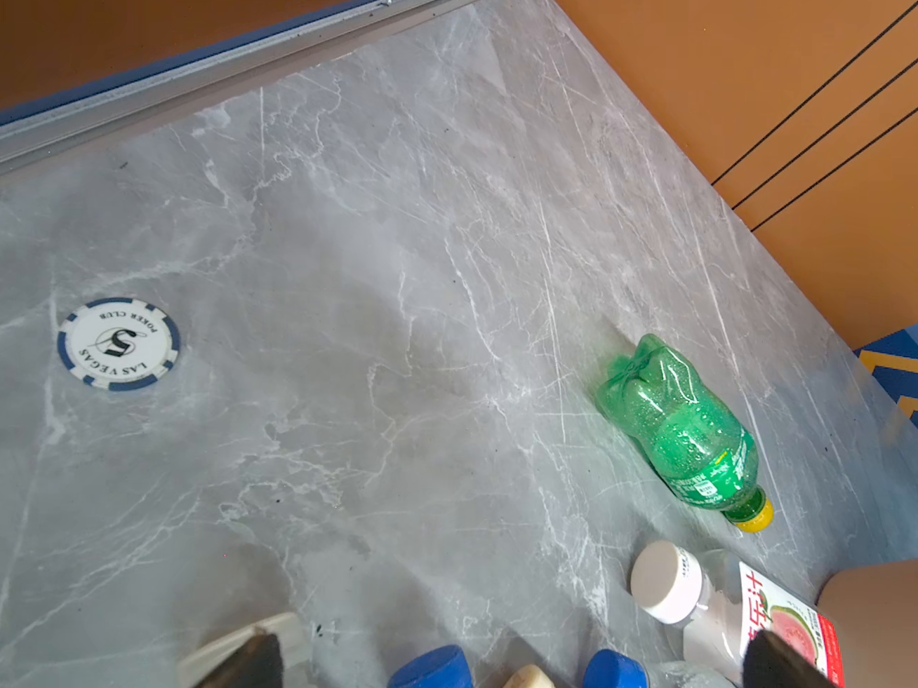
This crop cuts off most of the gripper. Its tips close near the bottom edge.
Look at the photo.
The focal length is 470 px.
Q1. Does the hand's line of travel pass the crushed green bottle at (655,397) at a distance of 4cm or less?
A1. no

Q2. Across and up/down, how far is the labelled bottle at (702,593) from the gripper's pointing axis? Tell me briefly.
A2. Move the gripper 10.9cm to the right and 12.8cm down.

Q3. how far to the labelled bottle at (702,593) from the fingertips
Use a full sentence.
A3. Measured from the fingertips, the labelled bottle at (702,593) is 21.1cm away.

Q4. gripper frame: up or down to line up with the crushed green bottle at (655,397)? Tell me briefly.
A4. Move down.

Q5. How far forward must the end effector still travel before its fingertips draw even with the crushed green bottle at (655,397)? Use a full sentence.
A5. Depth-wise, along the approach, the crushed green bottle at (655,397) lies in front of the fingers by 19.0cm.

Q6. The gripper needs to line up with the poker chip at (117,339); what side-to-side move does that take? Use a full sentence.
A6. For the fingers to line up with the poker chip at (117,339), the hand should shift 16.5cm to the left.

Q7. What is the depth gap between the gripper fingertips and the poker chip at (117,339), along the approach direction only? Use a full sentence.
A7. In the gripper's forward direction, the gap from the tips to the poker chip at (117,339) measures 12.8cm.

